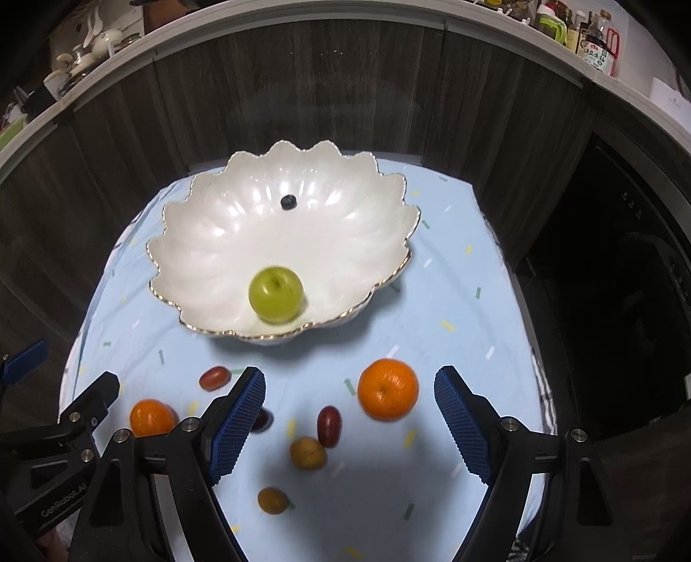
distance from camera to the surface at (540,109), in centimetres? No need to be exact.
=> 37 centimetres
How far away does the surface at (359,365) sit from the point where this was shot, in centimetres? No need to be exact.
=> 23 centimetres
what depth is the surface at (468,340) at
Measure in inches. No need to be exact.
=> 9 inches
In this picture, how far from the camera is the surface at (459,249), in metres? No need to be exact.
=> 0.30 metres
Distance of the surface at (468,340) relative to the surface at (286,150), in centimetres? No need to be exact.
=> 33 centimetres
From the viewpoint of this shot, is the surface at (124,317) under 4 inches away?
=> no
